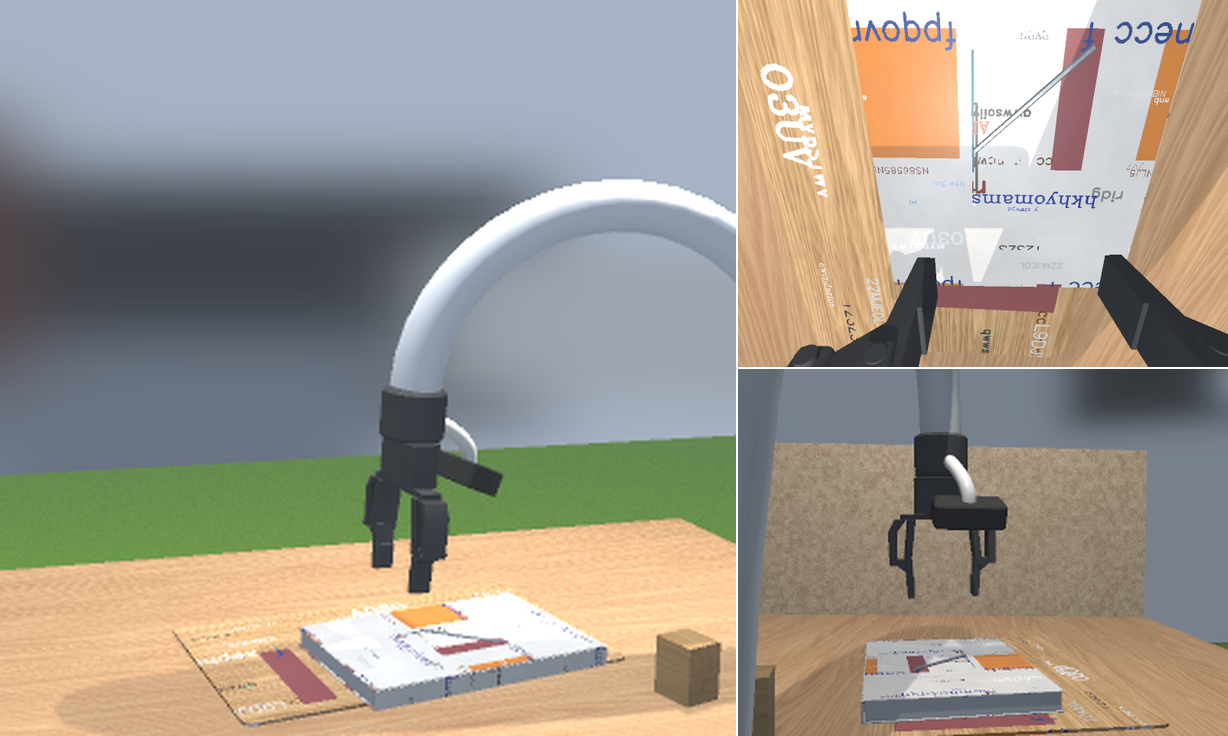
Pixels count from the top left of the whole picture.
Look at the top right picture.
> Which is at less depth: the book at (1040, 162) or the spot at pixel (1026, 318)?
book at (1040, 162)
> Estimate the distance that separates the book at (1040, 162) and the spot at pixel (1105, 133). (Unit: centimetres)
3.8
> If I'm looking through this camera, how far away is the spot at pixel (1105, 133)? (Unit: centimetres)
13.4
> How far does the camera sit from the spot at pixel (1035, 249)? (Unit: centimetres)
16.4
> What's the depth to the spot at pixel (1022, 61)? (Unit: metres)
0.121
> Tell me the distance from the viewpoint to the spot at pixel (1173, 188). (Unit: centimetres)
16.8
